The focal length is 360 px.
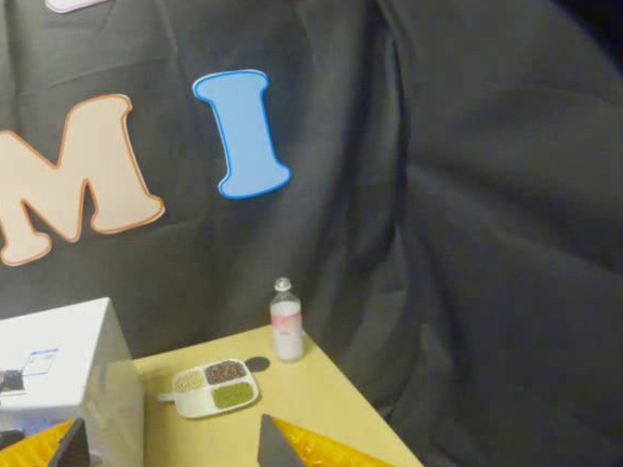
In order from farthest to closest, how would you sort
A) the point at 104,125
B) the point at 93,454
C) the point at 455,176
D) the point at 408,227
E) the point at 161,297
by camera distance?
the point at 408,227 → the point at 455,176 → the point at 161,297 → the point at 104,125 → the point at 93,454

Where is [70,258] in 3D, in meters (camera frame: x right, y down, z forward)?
(-0.474, 0.048, 0.569)

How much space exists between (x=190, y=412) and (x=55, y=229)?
48.6 centimetres

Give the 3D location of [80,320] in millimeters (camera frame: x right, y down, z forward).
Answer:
(-348, 150, 429)

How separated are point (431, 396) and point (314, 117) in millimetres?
943

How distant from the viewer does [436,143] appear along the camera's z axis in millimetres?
799

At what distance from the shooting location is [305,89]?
29.12 inches

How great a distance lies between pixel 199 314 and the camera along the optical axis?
732 millimetres

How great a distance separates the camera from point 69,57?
0.497 meters

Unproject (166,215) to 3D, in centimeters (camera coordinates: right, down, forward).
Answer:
(-28.7, -4.5, 64.9)

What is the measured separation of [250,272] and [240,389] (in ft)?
0.970

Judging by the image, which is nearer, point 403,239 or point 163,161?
point 163,161

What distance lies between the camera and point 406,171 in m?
0.898

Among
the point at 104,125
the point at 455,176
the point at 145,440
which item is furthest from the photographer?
the point at 455,176

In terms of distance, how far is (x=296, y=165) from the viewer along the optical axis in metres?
0.761

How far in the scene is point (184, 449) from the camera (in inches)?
16.88

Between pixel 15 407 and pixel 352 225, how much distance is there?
79.9 cm

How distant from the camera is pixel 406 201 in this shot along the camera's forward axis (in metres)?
0.917

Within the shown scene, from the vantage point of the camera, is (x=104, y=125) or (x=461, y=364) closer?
(x=104, y=125)

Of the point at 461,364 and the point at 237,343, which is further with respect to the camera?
the point at 461,364

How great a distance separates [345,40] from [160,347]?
3.200 feet

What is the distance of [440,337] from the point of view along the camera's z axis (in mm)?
919

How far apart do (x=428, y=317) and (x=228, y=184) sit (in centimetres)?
68.6
